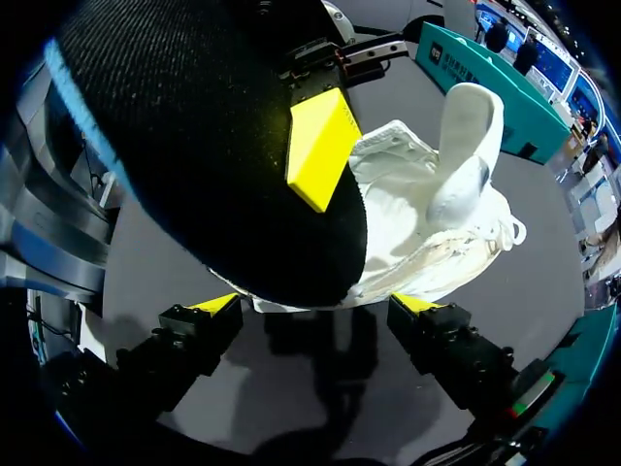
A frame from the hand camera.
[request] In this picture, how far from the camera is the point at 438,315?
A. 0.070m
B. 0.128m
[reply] A. 0.070m
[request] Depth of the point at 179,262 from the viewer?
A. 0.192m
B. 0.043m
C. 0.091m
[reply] A. 0.192m
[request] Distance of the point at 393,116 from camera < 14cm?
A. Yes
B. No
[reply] B. No
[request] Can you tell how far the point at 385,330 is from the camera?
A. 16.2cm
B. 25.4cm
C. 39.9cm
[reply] A. 16.2cm
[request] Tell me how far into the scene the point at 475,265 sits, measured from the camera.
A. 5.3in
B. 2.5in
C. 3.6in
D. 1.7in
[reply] A. 5.3in
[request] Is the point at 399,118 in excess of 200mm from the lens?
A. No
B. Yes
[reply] B. Yes
